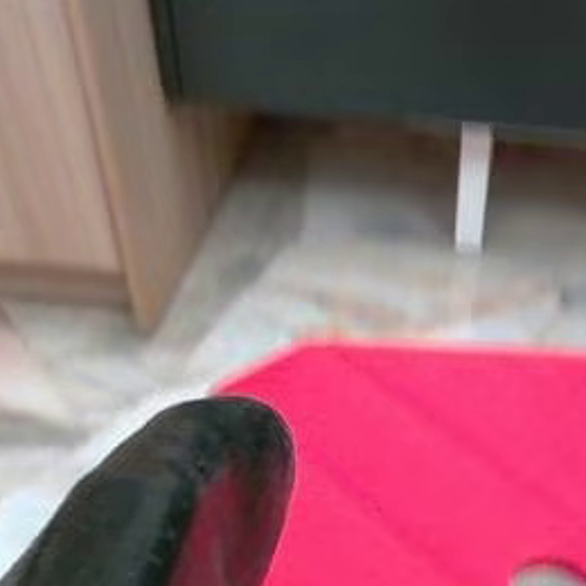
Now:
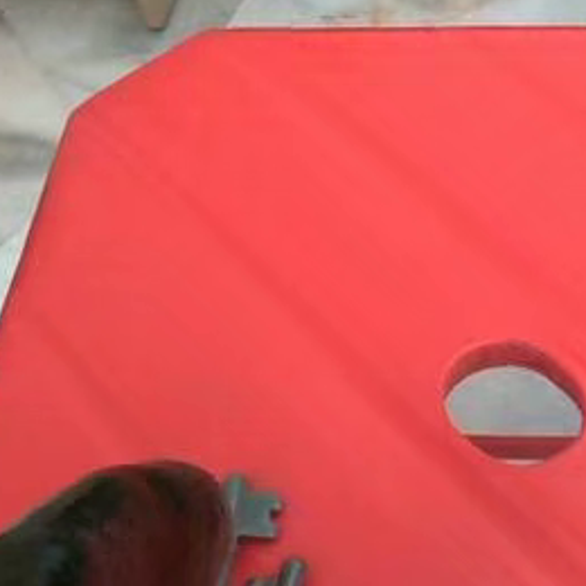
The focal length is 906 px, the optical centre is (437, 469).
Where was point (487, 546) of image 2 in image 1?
out of view
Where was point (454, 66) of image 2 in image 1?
[488, 374]
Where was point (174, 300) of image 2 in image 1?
[308, 519]
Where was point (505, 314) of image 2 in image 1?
[545, 534]
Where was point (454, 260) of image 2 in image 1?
[505, 498]
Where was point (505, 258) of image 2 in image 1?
[540, 498]
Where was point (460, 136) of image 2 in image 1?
[499, 419]
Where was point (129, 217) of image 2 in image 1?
hidden
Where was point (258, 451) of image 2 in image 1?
out of view
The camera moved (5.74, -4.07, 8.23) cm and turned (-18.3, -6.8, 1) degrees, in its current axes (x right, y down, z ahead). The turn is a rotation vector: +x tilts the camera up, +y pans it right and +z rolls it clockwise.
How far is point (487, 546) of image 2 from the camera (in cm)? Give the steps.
In image 1: out of view, so can't triangulate
Depth ≈ 19.0 cm
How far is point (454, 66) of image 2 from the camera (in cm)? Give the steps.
In image 1: (488, 374)
Lens distortion: small
With the camera's turn undone = (488, 374) rotated by (18.3, 6.8, -1) degrees = (603, 54)
Disparity in x = 603 - 454 = 149 px
Pixels from centre = 603 - 437 = 166 px
Depth = (focal length * move right - pixels from centre * move ahead) / disparity = (906 * 5.74 - 166 * 8.23) / 149 = (5200.44 - 1366.18) / 149 = 3834.26 / 149 = 25.7 cm
